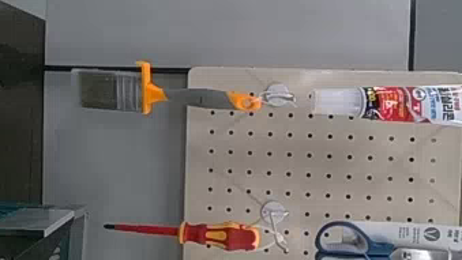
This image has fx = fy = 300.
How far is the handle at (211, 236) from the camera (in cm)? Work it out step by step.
True span ≈ 9.8 cm
Edge pixels: (179, 236), (258, 236)
Apparent span = 258 − 179 = 79 px
Depth = focal length × true span / apparent span = 300 × 9.8 / 79 = 37.2 cm
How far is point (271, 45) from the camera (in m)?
0.466
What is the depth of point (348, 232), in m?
0.349
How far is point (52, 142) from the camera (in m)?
0.506
